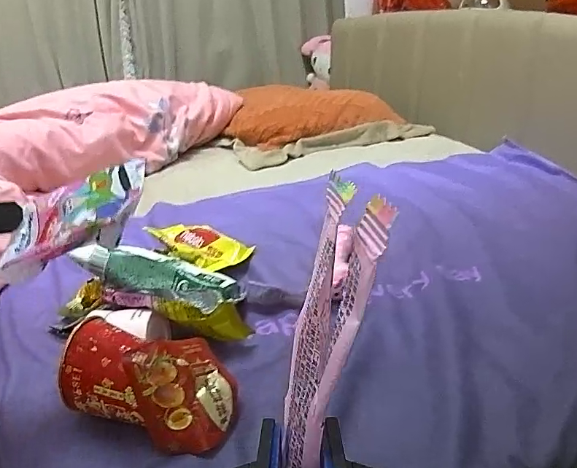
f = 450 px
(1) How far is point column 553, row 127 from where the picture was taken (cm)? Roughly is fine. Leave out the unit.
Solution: 77
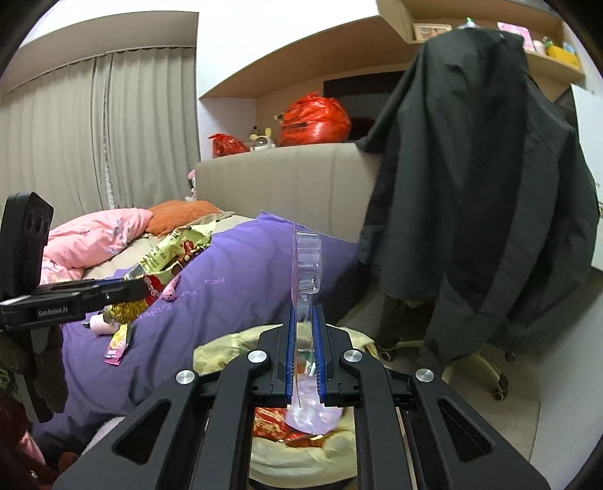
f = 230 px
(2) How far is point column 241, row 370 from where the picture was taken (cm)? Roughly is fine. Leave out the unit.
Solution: 7
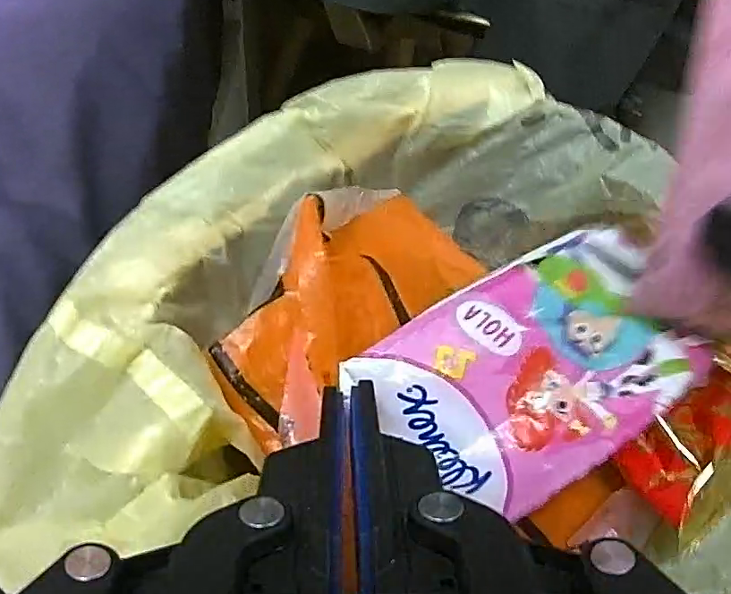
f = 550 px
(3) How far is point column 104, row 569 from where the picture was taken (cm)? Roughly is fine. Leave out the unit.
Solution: 6
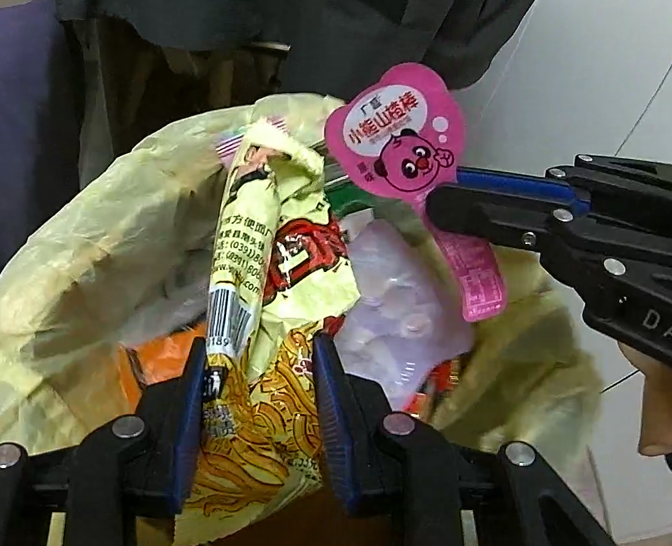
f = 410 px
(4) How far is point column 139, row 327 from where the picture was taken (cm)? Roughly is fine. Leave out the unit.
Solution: 15
